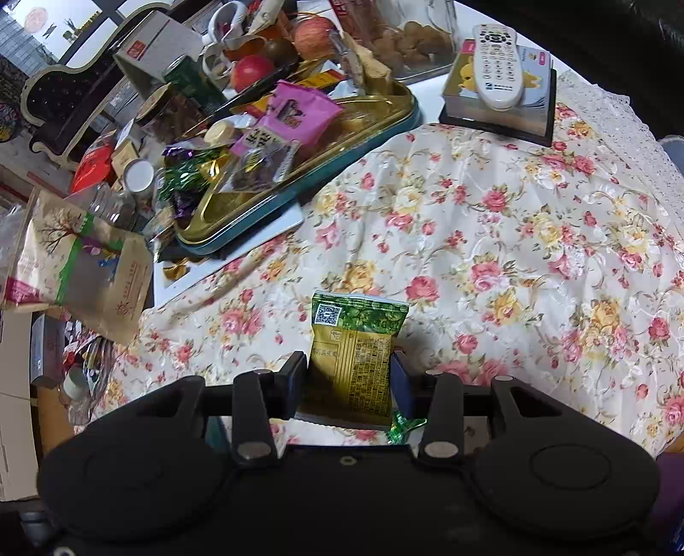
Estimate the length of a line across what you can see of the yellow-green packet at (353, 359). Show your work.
Physical size ≈ 6.1 cm
Edge pixels: (346, 421), (361, 295)
Size in pixels = √((361 - 346)² + (421 - 295)²) = 127 px
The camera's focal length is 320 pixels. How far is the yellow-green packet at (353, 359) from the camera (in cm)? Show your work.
Depth = focal length × physical size / size in pixels = 320 × 6.1 / 127 = 15.4 cm
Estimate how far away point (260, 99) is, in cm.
31.5
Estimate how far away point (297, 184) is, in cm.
29.7
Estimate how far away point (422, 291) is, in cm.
25.4
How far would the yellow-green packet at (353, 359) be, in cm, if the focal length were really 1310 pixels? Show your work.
Depth = focal length × physical size / size in pixels = 1310 × 6.1 / 127 = 62.9 cm
